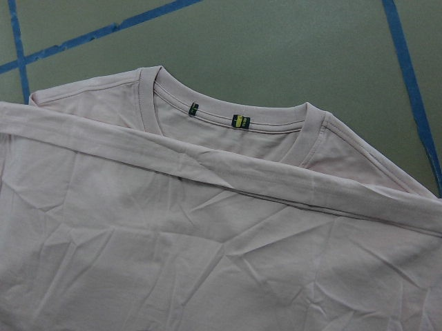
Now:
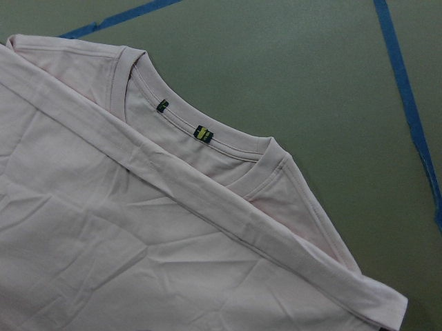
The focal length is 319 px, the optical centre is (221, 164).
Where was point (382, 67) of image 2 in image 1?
[390, 65]
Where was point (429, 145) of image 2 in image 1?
[435, 141]
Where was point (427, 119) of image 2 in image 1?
[434, 116]
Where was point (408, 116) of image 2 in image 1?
[415, 113]
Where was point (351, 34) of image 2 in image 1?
[360, 34]
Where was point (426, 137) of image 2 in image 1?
[432, 133]
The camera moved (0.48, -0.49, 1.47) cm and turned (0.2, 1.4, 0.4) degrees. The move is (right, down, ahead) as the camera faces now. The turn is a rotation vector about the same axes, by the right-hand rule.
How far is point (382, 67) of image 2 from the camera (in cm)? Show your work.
Match in image 1: (390, 65)
Lens distortion: small
Without the rotation = (390, 65) rotated by (-0.2, -1.4, -0.4) degrees = (379, 66)
Shift in x = 379 - 382 = -3 px, too small to triangulate
Estimated depth ~ 27.1 cm
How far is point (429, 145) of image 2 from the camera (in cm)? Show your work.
Match in image 1: (435, 141)
Lens distortion: small
Without the rotation = (435, 141) rotated by (-0.2, -1.4, -0.4) degrees = (424, 141)
Shift in x = 424 - 429 = -5 px, too small to triangulate
Estimated depth ~ 26.0 cm
